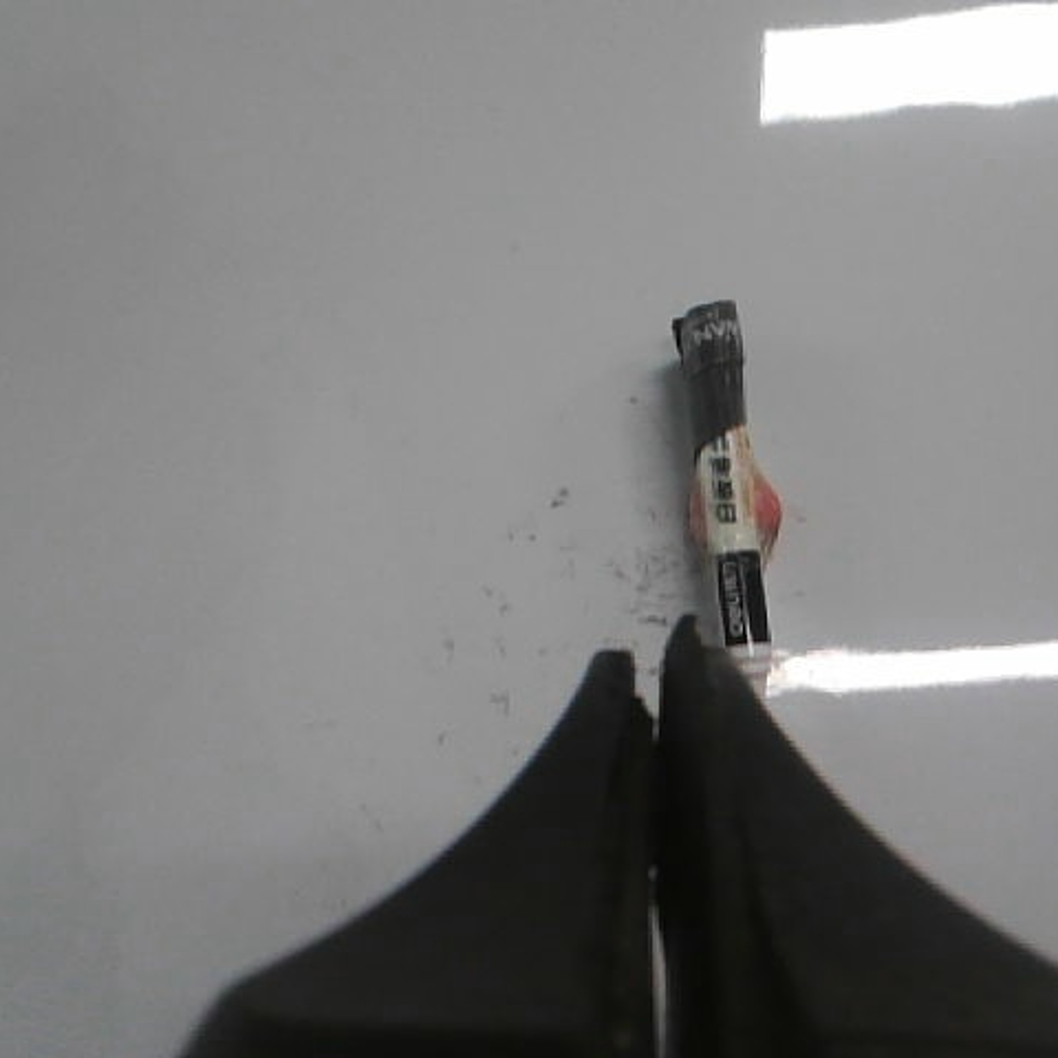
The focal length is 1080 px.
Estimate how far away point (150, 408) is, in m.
0.365
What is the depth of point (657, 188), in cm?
38.5
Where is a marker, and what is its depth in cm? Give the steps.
Position in the image: (737, 512)
Opposite edges: (690, 504), (776, 496)
Size in the image = √((776 - 690)² + (504 - 496)²) = 86 px
Physical size ≈ 2.8 cm
Distance = focal length · physical size / size in the image = 1080 · 2.8 / 86 = 35.2 cm
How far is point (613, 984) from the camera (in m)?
0.062
